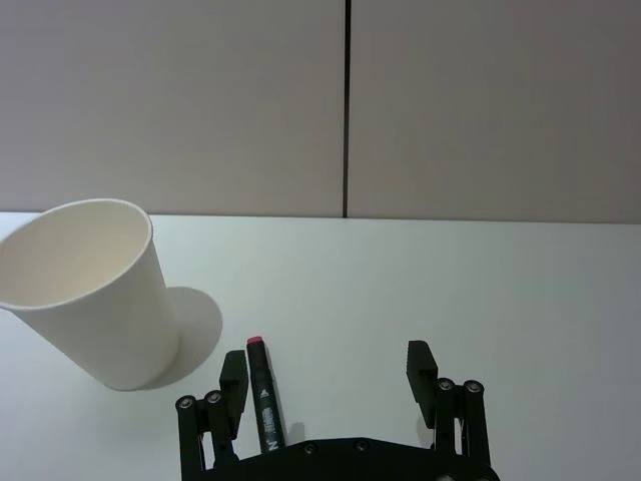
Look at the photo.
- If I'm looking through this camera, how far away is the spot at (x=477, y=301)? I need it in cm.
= 33.9
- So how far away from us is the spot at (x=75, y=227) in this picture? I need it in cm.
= 26.5
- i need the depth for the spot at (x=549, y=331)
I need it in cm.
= 31.5
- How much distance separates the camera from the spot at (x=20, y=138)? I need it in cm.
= 36.2
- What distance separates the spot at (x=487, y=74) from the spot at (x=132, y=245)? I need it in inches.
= 11.5
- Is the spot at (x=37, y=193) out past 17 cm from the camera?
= Yes.
